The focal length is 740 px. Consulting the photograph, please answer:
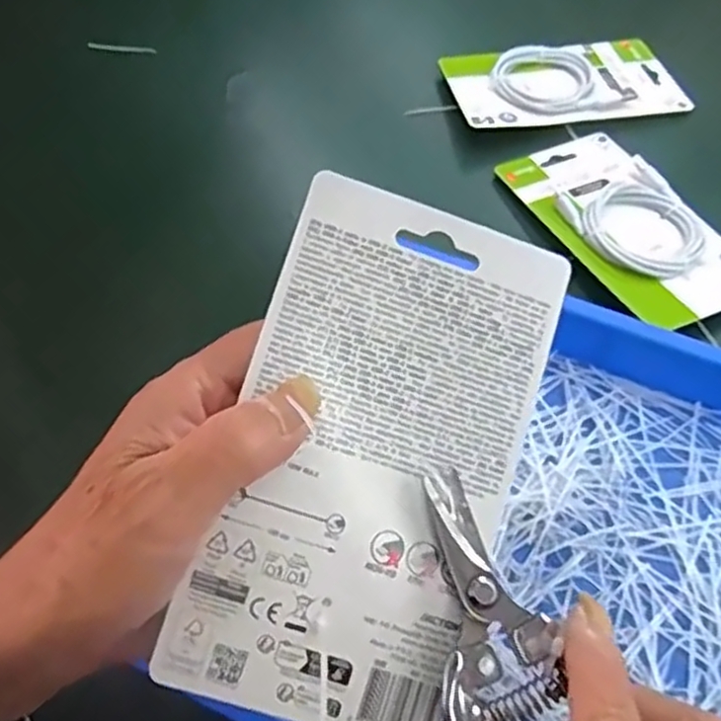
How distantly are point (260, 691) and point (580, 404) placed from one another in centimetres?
27.6

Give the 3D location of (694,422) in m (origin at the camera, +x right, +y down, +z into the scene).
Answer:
(0.193, 0.035, 0.449)

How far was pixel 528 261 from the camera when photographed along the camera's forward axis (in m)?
0.269

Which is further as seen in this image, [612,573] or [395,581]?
[612,573]

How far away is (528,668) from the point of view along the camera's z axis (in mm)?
253

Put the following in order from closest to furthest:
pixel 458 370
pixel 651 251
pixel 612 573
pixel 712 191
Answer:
pixel 458 370 → pixel 612 573 → pixel 651 251 → pixel 712 191

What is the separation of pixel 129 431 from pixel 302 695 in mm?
106

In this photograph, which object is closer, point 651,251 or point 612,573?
point 612,573

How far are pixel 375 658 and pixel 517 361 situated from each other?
0.370 ft

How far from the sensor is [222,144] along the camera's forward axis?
0.553 m

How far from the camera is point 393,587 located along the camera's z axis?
0.257 meters

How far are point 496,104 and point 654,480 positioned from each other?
0.300 metres

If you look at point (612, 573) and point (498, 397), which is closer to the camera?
point (498, 397)

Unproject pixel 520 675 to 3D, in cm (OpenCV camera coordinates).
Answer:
(5.1, 10.2, 25.1)

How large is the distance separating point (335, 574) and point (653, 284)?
0.328 metres

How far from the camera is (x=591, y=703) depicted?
22.9 cm

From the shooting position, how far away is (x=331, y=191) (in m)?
0.255

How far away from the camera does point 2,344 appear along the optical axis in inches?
18.06

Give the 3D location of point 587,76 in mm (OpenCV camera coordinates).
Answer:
(174, -219, 575)

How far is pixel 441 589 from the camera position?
0.261 meters

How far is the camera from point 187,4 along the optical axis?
68.9 cm

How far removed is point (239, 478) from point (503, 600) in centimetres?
9.7

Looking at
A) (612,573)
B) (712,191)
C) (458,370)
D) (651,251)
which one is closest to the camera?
(458,370)
